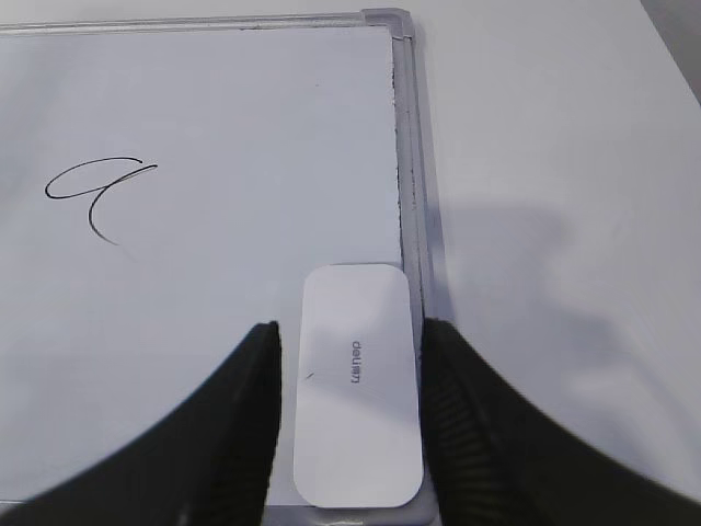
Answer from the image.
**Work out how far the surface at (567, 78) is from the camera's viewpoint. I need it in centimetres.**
It's 46.0 cm away.

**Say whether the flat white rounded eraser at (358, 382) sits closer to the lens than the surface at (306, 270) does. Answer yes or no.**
yes

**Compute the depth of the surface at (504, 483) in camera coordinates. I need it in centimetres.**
The depth is 7.1 cm.

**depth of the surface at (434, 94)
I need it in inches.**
It's roughly 17.8 in from the lens.

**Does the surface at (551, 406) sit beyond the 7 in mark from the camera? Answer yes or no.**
yes

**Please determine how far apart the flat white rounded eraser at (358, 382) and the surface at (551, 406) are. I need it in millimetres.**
roughly 113 mm

